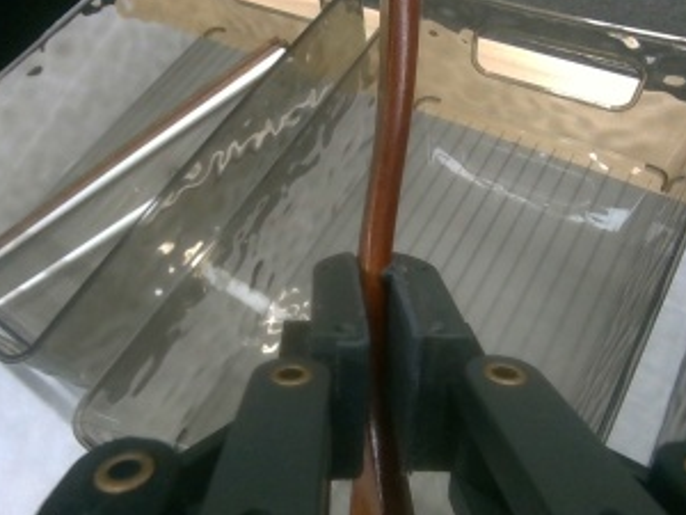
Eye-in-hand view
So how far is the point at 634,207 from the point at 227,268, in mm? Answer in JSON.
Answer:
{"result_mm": 208}
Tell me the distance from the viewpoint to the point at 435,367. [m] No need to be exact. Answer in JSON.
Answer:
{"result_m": 0.07}
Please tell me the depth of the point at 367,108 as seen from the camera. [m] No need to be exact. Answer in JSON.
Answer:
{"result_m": 0.27}
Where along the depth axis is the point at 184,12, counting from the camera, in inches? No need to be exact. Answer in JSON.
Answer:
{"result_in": 14}
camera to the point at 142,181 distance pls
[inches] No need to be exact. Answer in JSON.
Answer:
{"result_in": 13}
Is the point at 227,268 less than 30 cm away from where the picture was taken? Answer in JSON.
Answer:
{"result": true}
